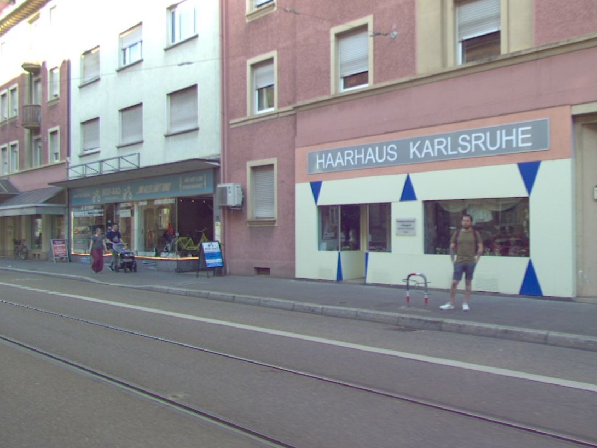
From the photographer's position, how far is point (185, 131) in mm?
20637

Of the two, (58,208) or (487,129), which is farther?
(58,208)

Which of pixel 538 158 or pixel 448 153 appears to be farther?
pixel 448 153

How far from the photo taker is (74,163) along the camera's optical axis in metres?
27.7

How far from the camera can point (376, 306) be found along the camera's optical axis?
35.1 feet

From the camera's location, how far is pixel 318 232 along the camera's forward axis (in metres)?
15.1

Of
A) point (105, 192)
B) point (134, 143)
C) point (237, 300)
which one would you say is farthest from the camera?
point (105, 192)

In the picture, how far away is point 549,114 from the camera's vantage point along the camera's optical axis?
10333 millimetres

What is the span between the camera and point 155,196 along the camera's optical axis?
21927mm

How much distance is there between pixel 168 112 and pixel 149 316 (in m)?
12.3

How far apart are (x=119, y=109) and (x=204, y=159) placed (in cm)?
698

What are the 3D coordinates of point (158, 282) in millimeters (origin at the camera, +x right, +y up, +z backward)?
(-4622, -1897, -18994)

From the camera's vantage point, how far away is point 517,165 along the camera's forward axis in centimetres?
1082

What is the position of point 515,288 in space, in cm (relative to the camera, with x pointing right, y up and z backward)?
(448, -129, -1087)

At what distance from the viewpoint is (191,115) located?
2029 cm

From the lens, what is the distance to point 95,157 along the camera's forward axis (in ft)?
85.2

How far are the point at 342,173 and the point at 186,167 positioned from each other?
665cm

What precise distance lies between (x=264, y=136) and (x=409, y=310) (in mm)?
8754

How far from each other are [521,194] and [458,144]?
6.09 ft

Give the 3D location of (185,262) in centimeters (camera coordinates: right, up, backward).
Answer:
(-413, -137, -2101)

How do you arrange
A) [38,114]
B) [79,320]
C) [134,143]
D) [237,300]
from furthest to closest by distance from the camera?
[38,114] → [134,143] → [237,300] → [79,320]

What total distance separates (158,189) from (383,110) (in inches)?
443
